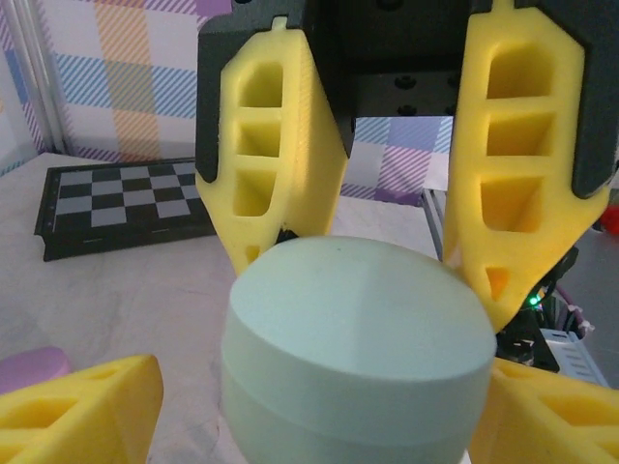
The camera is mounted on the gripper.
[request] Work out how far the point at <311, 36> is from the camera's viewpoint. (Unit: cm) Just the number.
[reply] 8.4
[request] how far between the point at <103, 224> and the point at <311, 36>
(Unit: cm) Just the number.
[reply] 45.8
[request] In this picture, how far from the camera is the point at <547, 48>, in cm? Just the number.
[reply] 6.6
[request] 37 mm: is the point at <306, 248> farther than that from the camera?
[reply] yes
